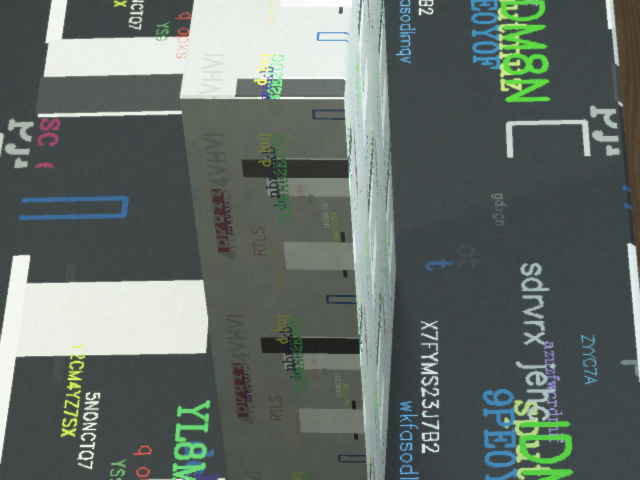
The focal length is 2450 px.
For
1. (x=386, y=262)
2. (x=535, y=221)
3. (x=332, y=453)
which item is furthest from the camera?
(x=535, y=221)

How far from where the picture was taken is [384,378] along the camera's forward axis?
1.011 metres

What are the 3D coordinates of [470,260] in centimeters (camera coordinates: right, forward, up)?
(6.8, 110.2, -0.9)

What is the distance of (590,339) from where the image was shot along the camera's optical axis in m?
1.066

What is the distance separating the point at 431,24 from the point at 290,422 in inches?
15.02

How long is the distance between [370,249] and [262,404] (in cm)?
7.6

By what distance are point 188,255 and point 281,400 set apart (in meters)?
0.251

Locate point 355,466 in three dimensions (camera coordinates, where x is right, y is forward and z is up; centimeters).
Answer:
(1.3, 89.6, -8.3)

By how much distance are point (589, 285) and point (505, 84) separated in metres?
0.137

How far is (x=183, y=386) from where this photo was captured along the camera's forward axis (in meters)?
1.060

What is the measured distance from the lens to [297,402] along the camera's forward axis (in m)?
0.872

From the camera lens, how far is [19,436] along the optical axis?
1045mm

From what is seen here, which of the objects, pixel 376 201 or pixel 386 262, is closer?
pixel 376 201

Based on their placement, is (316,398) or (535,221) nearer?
(316,398)

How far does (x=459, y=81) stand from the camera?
1185 millimetres

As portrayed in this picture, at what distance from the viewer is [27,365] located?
1.073 m

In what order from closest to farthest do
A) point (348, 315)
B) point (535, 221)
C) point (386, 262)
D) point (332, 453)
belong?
1. point (348, 315)
2. point (332, 453)
3. point (386, 262)
4. point (535, 221)

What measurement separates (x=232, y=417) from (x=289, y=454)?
0.093ft

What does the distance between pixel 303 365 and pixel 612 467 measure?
210 mm

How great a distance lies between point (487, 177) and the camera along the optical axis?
44.81 inches

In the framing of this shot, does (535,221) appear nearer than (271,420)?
No

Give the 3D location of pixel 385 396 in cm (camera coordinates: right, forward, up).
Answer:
(2.7, 102.0, -6.5)

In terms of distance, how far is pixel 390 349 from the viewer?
1058 mm
